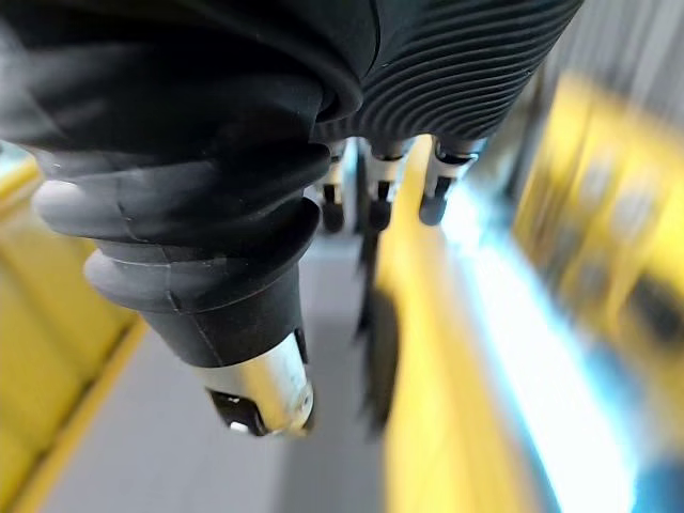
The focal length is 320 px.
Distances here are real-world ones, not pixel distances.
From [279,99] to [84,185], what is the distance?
1.85 inches

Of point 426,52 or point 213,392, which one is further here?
point 213,392

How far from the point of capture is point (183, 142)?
6.2cm

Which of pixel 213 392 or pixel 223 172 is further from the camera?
pixel 213 392

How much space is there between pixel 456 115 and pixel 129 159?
0.113 metres

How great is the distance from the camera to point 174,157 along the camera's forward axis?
0.209ft

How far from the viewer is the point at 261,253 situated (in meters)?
0.092

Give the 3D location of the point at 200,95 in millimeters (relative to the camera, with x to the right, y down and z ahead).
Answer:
(-23, -30, 55)

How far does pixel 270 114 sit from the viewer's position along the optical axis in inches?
2.53

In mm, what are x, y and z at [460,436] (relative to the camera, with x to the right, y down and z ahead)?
(108, 145, 281)

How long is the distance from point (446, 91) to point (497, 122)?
6.9cm

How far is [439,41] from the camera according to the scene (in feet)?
0.259

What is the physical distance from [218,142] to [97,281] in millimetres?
60

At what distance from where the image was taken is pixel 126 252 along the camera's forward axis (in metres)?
0.083

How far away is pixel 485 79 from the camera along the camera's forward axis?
10.0cm

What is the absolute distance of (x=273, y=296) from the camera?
10.7 centimetres

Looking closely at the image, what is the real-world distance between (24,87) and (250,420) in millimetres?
194

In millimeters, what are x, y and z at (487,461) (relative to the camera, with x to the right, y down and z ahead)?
(128, 162, 274)

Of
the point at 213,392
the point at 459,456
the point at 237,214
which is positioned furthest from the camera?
the point at 459,456

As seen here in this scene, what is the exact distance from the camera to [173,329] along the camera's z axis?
0.351ft

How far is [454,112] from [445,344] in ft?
0.911

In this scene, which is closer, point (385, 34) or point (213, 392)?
point (385, 34)

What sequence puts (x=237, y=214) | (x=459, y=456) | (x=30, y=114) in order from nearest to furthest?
(x=30, y=114)
(x=237, y=214)
(x=459, y=456)
